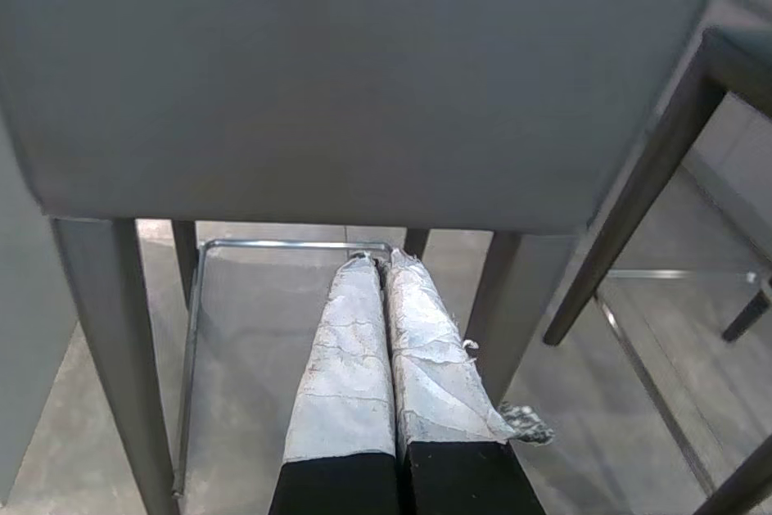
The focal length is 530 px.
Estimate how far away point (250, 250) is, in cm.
116.5
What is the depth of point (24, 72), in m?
0.28
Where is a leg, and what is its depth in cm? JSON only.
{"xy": [524, 264], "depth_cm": 39.9}
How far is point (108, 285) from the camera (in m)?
0.39
